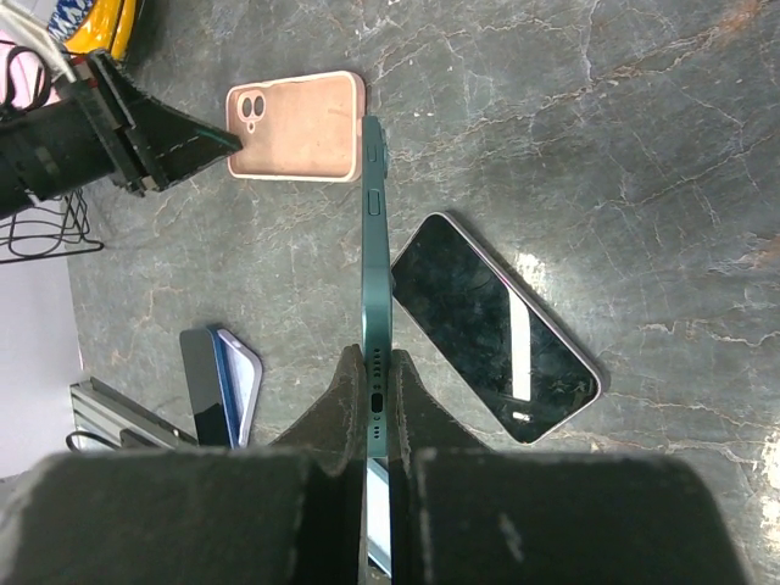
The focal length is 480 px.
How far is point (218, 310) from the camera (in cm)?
49.1
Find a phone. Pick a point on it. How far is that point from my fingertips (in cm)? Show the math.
Where the fingertips would meet: pixel (381, 360), depth ≈ 14.9 cm
Phone: pixel (485, 323), depth ≈ 29.2 cm
Forward = object depth − fingertip depth = 29.2 − 14.9 = 14.3 cm
Right of the fingertips ≈ 6.2 cm
Down from the fingertips ≈ -0.3 cm
Distance = √(forward² + right² + down²) = √(14.3² + 6.2² + (-0.3)²) = 15.6 cm
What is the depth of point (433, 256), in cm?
30.6
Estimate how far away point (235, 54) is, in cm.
41.1
